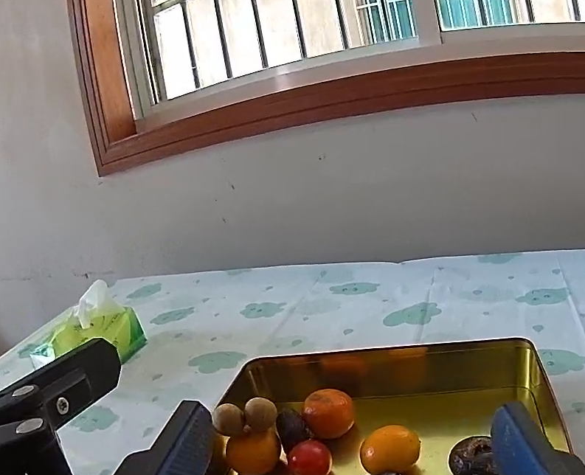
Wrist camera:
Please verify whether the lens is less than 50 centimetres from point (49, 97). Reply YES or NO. NO
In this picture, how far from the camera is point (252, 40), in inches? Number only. 40.0
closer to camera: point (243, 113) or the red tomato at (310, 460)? red tomato at (310, 460)
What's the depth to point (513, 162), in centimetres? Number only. 64.9
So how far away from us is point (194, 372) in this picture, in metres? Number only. 0.477
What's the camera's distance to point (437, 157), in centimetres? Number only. 70.2
